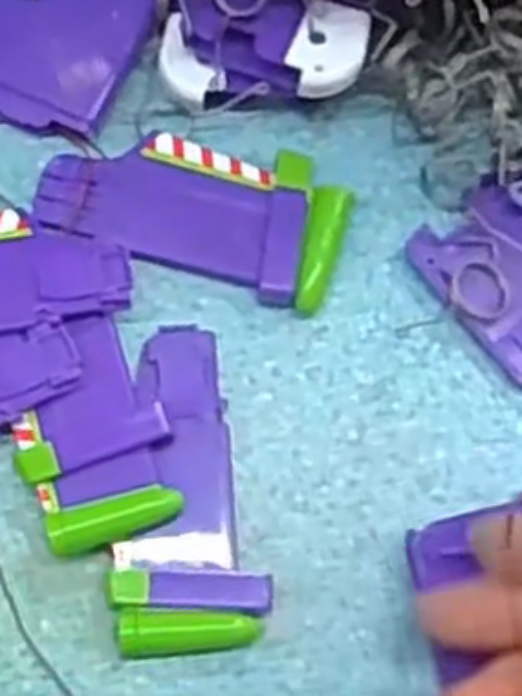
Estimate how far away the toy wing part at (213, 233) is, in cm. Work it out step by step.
Endpoints: (47, 162), (336, 263)
Actual size ≈ 9.0 cm
Apparent size = √((336 - 47)² + (263 - 162)²) = 306 px
Focal length ≈ 1220 px
Distance from the camera = focal length × actual size / apparent size = 1220 × 9.0 / 306 = 35.9 cm
